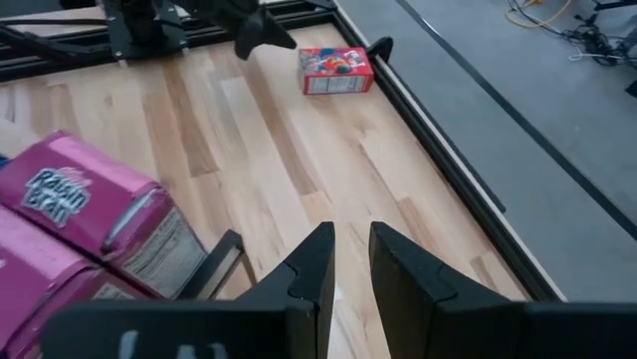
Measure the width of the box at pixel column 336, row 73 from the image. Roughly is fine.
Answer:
About 8 centimetres
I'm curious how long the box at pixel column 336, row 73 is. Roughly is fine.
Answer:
About 12 centimetres
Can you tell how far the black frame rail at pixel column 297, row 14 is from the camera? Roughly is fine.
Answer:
About 69 centimetres
